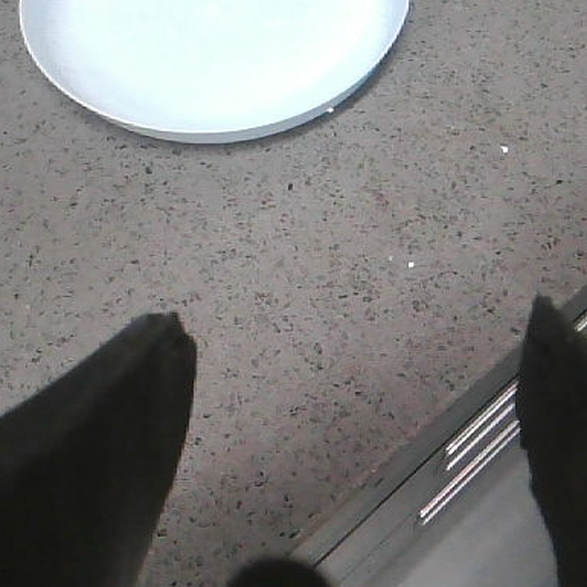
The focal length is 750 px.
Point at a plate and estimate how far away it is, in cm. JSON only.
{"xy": [205, 3], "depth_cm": 37.6}
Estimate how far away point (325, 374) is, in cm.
27.7
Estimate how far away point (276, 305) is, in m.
0.292
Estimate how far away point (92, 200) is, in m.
0.317
